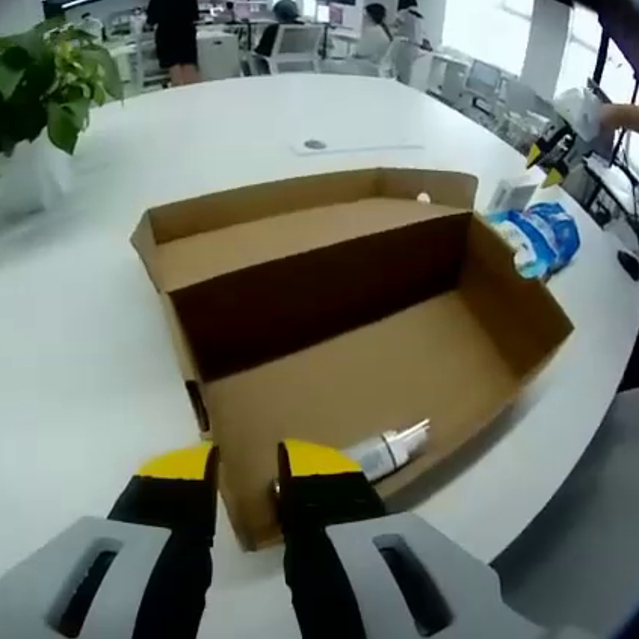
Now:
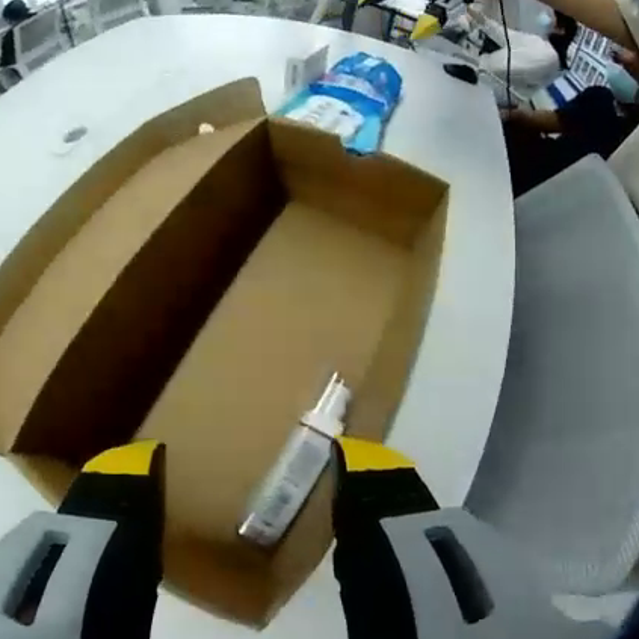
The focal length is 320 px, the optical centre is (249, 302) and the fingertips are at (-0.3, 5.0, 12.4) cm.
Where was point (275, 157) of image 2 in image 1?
[463, 246]
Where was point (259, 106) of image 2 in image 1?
[469, 201]
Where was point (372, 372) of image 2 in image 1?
[451, 435]
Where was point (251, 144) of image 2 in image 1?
[452, 223]
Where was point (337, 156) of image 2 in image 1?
[507, 267]
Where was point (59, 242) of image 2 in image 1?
[271, 210]
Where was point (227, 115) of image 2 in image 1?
[443, 195]
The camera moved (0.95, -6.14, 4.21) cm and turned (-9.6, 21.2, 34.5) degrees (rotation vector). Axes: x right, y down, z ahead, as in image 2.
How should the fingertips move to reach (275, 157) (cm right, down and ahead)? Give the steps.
Match in image 1: (463, 246)
Lens distortion: too large to triangulate
Depth by eye: about 25.5 cm
Right of the camera: about 2.3 cm
Down from the camera: about -12.4 cm
Offset = (right, down, depth) - fingertips = (2.3, -12.4, 25.5) - (-0.3, 5.0, 12.4) = (2.6, -17.4, 13.1) cm
Would the fingertips close on that exact spot? no
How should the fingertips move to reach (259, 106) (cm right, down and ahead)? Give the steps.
Match in image 1: (469, 201)
Lens distortion: too large to triangulate
Depth by eye: about 22.6 cm
Right of the camera: about 0.8 cm
Down from the camera: about -16.0 cm
Offset = (right, down, depth) - fingertips = (0.8, -16.0, 22.6) - (-0.3, 5.0, 12.4) = (1.1, -21.0, 10.2) cm
Would the fingertips close on that exact spot? no
